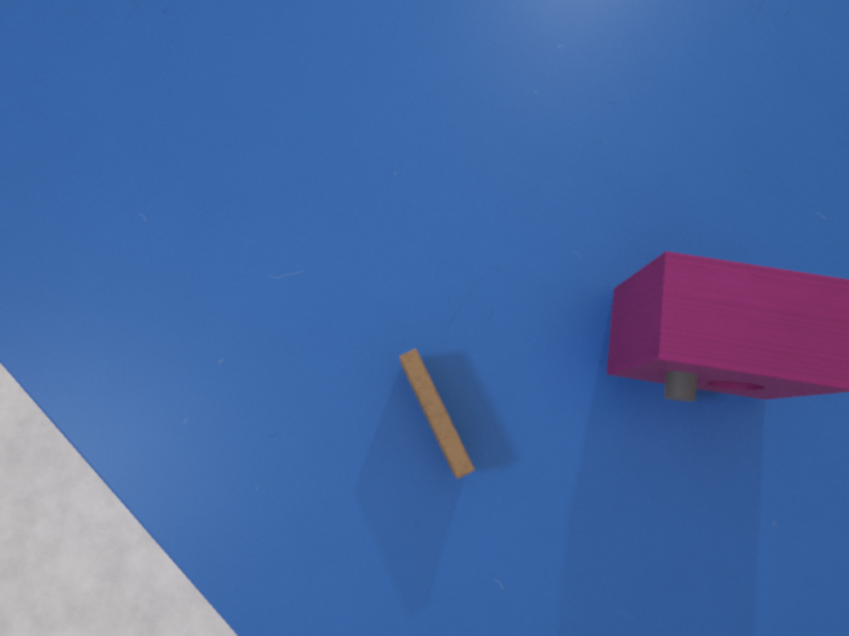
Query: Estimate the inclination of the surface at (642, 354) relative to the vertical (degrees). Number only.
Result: 0
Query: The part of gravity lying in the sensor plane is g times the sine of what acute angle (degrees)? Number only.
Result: 12
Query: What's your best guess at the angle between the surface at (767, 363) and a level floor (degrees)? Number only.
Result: 0
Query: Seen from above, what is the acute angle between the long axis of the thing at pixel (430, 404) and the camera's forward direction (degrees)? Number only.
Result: 30
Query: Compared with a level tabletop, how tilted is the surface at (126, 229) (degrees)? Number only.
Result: 0
